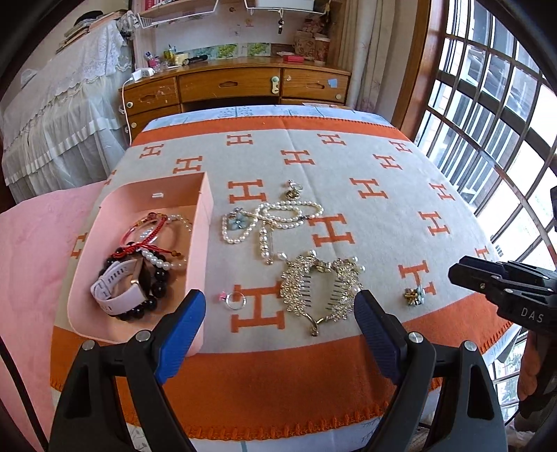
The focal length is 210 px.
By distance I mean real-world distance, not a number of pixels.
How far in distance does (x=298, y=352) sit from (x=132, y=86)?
122.5 cm

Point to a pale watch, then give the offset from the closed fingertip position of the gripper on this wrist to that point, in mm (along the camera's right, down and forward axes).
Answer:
(118, 289), offset (-163, 20, 42)

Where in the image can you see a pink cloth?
(31,261)

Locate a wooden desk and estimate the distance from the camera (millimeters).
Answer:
[237,83], 804 millimeters

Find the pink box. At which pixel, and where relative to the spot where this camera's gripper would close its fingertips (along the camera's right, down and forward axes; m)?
(204, 226), offset (-0.071, -0.044, 0.072)

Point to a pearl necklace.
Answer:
(275, 223)

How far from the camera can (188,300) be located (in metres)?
0.10

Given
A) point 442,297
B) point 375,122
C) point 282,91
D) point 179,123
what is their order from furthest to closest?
point 282,91
point 375,122
point 179,123
point 442,297

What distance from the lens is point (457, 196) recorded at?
304 millimetres

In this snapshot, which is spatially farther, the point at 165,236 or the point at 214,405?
the point at 165,236

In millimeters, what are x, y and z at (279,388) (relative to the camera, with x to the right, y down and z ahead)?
(2, 118, 135)

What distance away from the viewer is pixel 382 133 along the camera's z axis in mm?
425

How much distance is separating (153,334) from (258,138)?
1.183ft

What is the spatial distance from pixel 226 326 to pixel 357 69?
1139 mm

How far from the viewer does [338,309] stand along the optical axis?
17.7 cm

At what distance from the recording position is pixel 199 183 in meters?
0.22

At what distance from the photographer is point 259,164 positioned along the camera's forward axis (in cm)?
30.6

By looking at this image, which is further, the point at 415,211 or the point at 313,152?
the point at 313,152

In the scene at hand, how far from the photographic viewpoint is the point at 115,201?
201 millimetres

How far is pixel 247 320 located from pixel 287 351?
43 millimetres

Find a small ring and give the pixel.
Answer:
(236, 300)

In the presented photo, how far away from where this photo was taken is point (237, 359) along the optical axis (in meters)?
0.15

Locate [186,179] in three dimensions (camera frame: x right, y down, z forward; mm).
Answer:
(-99, -62, 213)
